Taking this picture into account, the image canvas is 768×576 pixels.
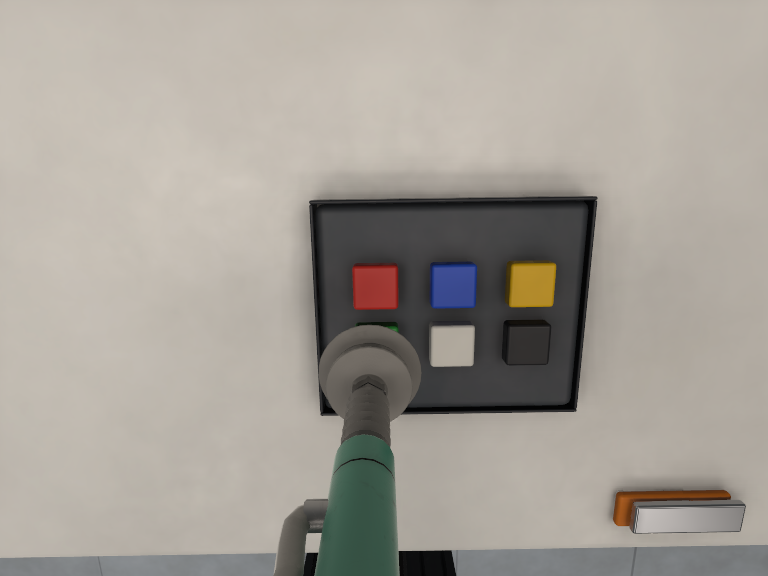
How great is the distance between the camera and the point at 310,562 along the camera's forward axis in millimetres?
782

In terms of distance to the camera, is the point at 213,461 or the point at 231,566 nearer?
the point at 213,461

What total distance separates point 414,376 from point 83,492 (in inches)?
16.51

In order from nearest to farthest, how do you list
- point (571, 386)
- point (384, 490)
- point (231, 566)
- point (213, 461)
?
point (384, 490) → point (571, 386) → point (213, 461) → point (231, 566)

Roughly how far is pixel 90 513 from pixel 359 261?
375 mm

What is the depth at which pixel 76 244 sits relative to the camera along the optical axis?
0.363 metres

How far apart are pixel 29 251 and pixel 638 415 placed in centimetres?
56.5

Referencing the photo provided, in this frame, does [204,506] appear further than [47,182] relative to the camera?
Yes

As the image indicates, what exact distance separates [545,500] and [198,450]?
13.50 inches

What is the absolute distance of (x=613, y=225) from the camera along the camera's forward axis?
0.362 metres

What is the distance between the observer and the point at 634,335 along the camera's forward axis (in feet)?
1.263

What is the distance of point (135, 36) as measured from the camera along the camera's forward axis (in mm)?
327

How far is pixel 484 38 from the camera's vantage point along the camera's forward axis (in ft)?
1.078

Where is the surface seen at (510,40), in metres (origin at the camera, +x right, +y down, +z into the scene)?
(0.097, -0.191, 0.329)

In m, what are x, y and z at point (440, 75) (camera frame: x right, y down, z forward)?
(0.044, -0.166, 0.334)

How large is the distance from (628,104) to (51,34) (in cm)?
45.1

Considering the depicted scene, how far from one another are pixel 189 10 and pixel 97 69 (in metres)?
0.086

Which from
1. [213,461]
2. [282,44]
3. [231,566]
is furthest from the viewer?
[231,566]

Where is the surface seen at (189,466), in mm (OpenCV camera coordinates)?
(-188, 173, 413)

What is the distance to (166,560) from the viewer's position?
56.39 inches

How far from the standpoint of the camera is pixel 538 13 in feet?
1.066

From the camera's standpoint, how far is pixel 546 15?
1.067ft

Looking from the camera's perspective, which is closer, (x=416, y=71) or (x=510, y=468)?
(x=416, y=71)
